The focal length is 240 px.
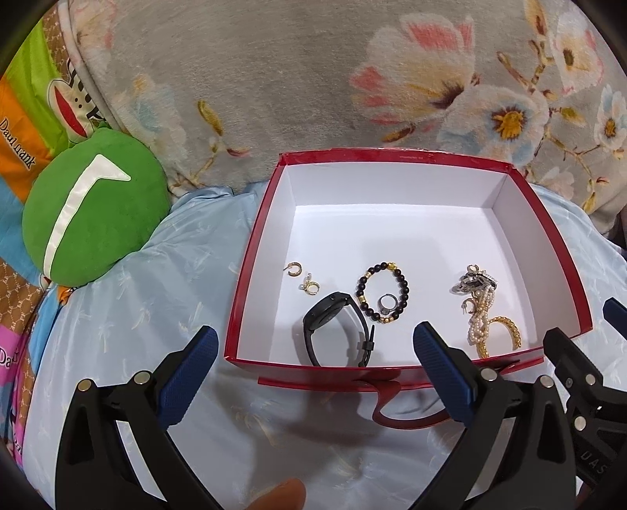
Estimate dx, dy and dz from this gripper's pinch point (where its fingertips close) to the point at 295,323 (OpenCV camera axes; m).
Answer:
(-0.019, 0.035, 0.112)

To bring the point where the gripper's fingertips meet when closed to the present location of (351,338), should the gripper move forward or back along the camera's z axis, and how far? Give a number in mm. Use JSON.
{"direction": "forward", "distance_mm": 93}

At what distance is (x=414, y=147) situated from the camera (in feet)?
1.095

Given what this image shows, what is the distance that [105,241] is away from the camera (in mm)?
321

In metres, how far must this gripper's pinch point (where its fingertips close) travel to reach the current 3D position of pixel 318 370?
0.034

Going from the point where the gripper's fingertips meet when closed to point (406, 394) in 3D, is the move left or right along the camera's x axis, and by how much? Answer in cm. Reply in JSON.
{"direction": "right", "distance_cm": 8.6}

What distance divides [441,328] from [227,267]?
0.877ft

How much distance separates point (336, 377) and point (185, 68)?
41.4 centimetres

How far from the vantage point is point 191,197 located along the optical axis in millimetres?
432

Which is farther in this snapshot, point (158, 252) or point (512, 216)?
point (158, 252)

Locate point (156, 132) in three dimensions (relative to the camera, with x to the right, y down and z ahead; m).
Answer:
(-0.288, -0.224, 0.332)

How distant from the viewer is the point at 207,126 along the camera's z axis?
1.069ft

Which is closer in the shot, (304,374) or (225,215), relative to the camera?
(304,374)

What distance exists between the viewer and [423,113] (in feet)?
0.914

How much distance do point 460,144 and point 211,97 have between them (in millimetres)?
397

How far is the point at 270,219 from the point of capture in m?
0.244

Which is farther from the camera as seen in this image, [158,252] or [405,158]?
[158,252]

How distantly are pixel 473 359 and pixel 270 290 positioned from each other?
0.729 feet

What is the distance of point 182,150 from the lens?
0.365 metres

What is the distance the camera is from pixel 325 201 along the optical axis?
13.23 inches

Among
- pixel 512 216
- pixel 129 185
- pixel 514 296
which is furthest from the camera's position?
pixel 129 185

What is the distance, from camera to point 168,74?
9.33 inches

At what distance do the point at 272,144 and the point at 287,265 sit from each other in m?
0.205

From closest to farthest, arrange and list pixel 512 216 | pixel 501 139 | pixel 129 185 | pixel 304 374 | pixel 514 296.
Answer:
pixel 304 374 < pixel 514 296 < pixel 512 216 < pixel 501 139 < pixel 129 185

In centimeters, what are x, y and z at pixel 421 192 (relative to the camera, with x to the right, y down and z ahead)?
(15.0, -8.6, 30.4)

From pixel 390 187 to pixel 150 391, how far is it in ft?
1.062

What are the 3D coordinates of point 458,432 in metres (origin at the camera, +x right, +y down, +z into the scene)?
(0.133, 0.163, 0.146)
